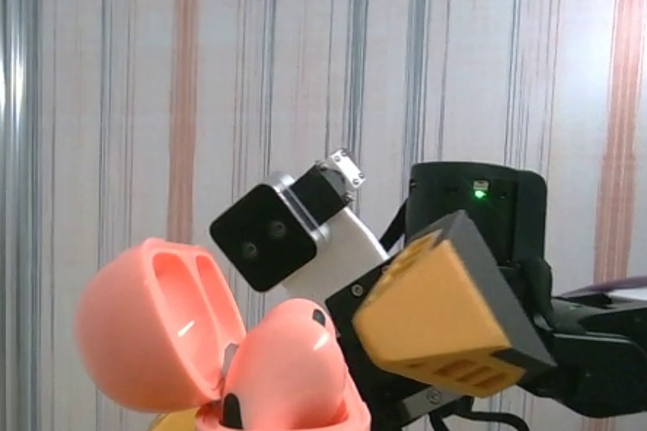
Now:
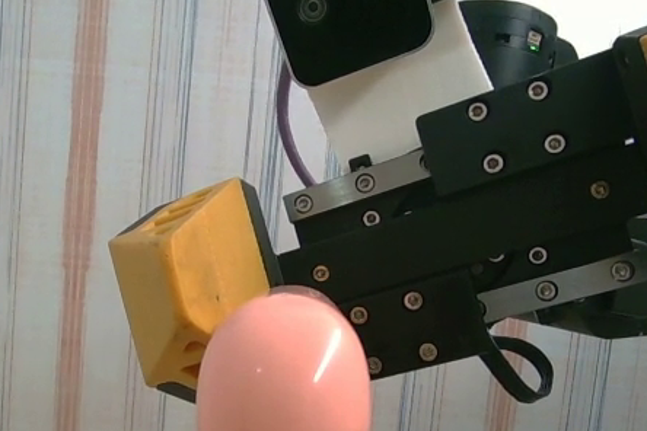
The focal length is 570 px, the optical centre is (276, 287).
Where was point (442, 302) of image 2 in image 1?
moved
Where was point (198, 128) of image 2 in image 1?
[280, 163]
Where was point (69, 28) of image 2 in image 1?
[164, 85]
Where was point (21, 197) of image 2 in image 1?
[130, 235]
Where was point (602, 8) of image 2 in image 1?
out of view
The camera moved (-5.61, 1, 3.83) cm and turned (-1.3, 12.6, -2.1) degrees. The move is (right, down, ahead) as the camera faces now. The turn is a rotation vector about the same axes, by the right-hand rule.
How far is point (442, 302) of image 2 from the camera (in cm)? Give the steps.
In image 1: it moved, so can't triangulate
Depth by eye ≈ 16.0 cm
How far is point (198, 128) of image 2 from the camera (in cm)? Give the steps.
In image 1: (280, 163)
Lens distortion: small
Corrected for the turn = (280, 163) rotated by (1.3, -12.6, 2.1) degrees = (157, 144)
Shift in x = 157 - 198 = -41 px
Pixels from centre = 157 - 276 = -119 px
Depth = (focal length × move right - pixels from centre × move ahead) / shift = (570 × (-5.61) - (-119) × 3.83) / (-41) = (-3197.7 - (-455.77)) / (-41) = -2741.93 / (-41) = 66.9 cm
